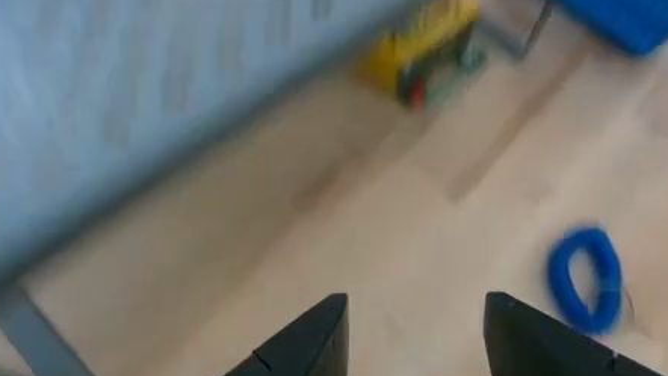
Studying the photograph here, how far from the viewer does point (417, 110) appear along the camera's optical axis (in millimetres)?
293

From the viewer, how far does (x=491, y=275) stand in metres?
0.245

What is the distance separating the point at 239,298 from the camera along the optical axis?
0.235 metres

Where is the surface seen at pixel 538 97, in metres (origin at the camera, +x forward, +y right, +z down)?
(0.303, 0.129, -0.057)

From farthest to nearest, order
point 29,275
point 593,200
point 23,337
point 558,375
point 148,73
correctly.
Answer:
point 593,200 > point 23,337 > point 148,73 > point 29,275 > point 558,375

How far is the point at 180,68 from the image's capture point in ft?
0.406

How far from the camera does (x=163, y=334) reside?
22.5 cm

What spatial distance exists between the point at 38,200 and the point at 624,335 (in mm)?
255

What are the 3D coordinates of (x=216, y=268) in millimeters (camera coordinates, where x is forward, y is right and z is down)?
(242, -56, 39)

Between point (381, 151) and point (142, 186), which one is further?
point (381, 151)

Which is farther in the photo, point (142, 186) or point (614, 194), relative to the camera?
point (614, 194)

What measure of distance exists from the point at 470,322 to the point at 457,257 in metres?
0.034

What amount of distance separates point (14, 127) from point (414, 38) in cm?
21.9

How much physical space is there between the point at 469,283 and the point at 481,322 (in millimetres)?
21

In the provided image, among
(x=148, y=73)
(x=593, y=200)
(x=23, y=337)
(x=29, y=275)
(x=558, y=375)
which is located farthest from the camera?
(x=593, y=200)

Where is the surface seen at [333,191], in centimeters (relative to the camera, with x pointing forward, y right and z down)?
(26.5, 0.0, 0.2)

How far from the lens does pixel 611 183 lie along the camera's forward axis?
0.905 feet

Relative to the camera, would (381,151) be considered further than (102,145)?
Yes

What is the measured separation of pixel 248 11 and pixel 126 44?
3.2 centimetres

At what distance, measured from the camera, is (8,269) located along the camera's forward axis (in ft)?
0.324

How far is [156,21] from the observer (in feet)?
0.429

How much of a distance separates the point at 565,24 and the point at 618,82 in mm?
56

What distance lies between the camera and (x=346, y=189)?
0.871 ft
